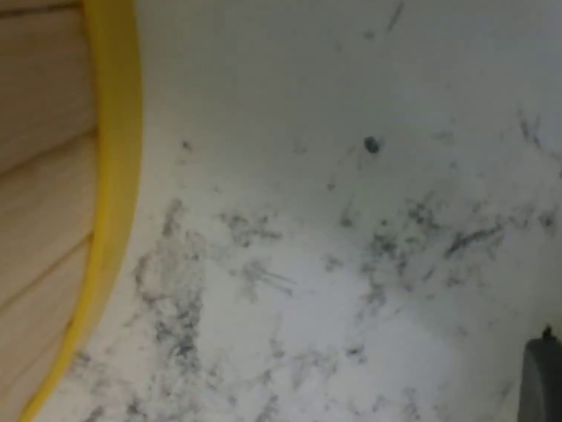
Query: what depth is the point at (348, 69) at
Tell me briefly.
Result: It's 4.5 in away.
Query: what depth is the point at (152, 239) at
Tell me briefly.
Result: It's 5.3 in away.
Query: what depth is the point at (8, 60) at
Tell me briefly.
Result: It's 3.4 in away.
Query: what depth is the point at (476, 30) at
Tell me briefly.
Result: It's 4.3 in away.
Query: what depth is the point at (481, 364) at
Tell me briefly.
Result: It's 5.1 in away.
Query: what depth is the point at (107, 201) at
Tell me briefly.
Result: It's 4.6 in away.
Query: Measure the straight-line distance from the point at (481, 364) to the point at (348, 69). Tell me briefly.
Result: It comes to 2.5 in.
